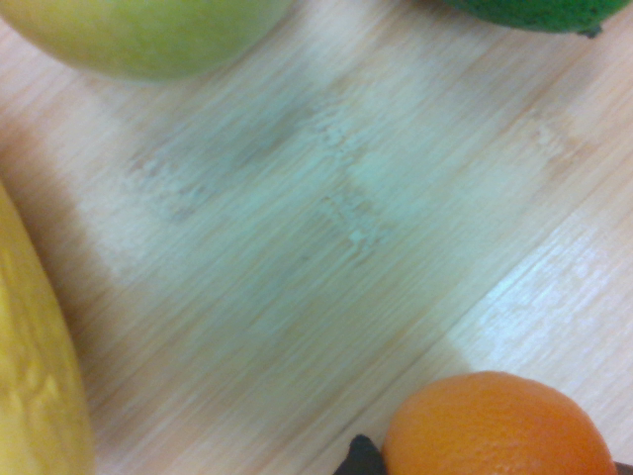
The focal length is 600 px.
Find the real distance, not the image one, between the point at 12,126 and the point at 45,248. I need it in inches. Approx. 1 in
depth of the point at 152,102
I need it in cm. Approx. 14 cm
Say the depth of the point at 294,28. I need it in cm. Approx. 14 cm
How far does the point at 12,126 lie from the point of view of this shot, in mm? Approx. 136 mm
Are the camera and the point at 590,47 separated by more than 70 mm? Yes
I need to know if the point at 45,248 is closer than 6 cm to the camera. No
